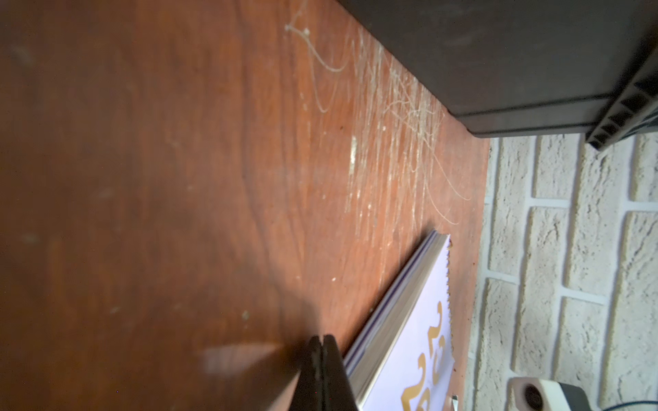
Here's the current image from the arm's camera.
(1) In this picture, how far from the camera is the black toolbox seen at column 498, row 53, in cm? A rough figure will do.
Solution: around 10 cm
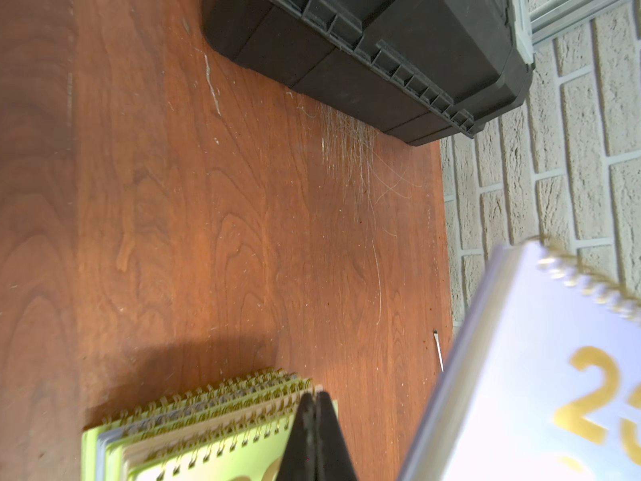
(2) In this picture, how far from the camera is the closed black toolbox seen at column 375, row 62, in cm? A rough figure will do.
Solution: around 26 cm
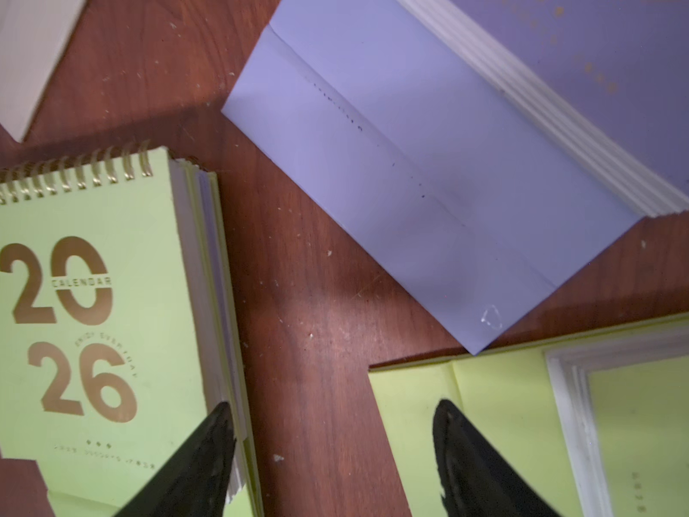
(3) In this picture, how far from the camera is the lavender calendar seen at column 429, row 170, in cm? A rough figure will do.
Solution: around 12 cm
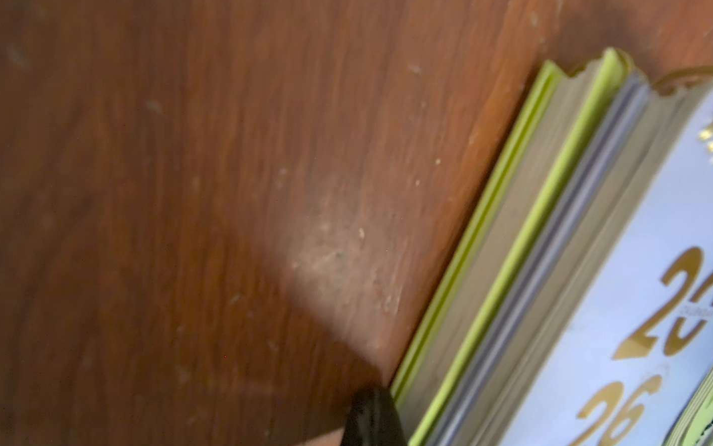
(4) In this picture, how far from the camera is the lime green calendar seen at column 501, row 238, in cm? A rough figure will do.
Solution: around 8 cm
